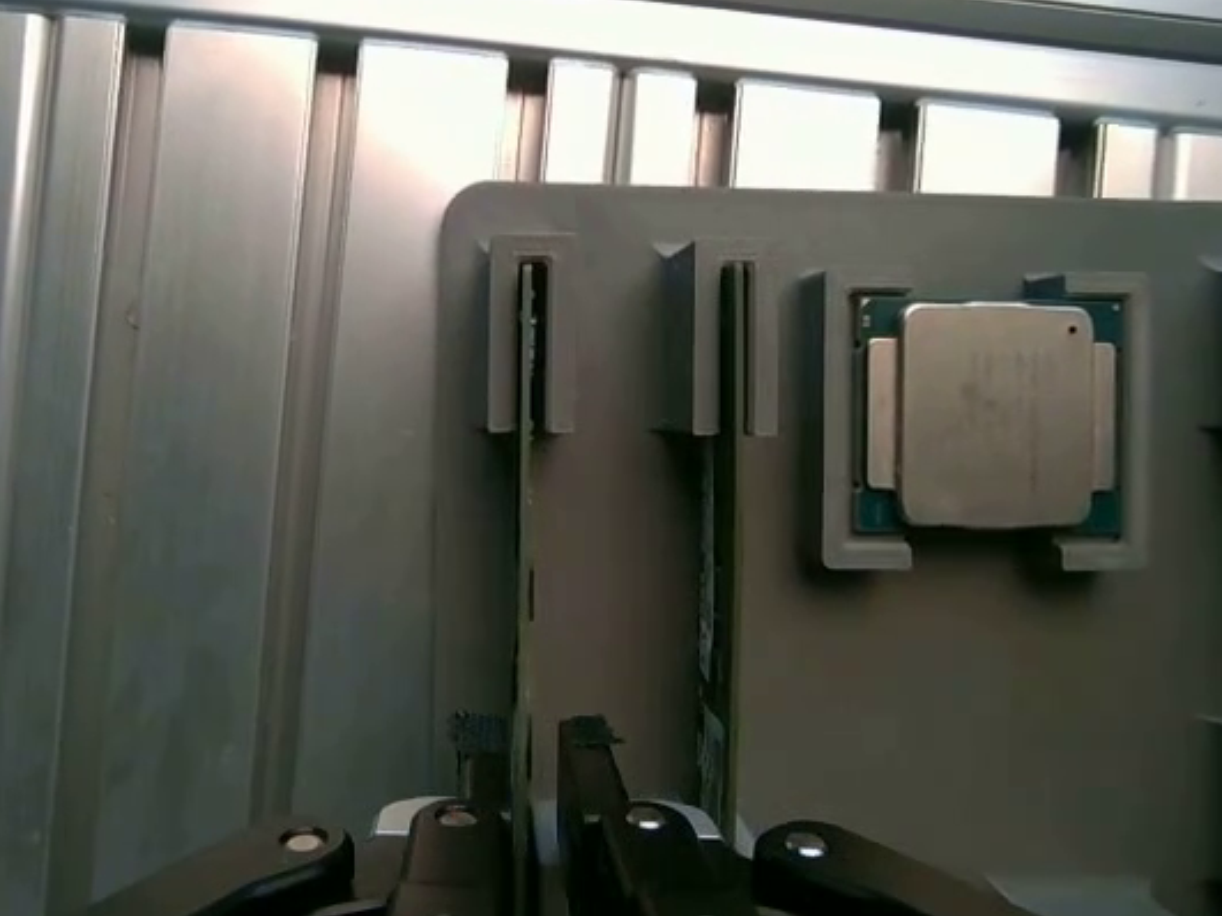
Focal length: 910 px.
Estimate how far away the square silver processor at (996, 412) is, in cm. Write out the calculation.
Real size ≈ 4.2 cm
Edges: (996, 304), (996, 528)
Size in the image = 528 − 304 = 224 px
Depth = focal length × real size / size in the image = 910 × 4.2 / 224 = 17.1 cm
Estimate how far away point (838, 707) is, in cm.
18.2
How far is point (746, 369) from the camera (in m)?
0.160
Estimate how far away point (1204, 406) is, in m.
0.187
